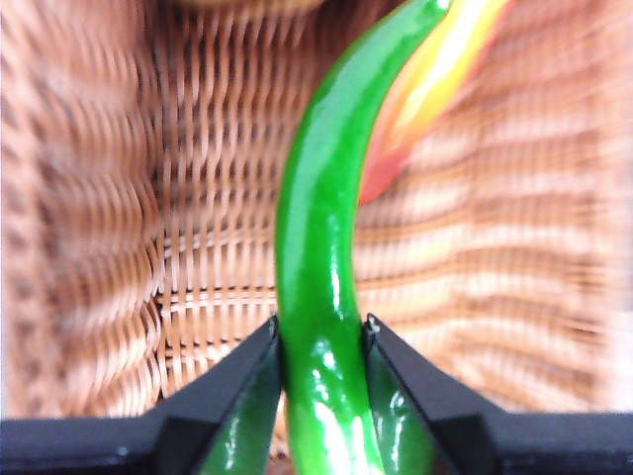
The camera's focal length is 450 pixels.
- pixel 355,423 observed depth: 4.1 in
- pixel 36,91 depth: 4.7 in
- camera range to the basket @ 198,198: 7.0 in
- pixel 518,211 distance to camera: 7.4 in
- camera depth of pixel 364,71: 4.7 in
- pixel 51,224 or pixel 512,215 in front: Pixel 51,224
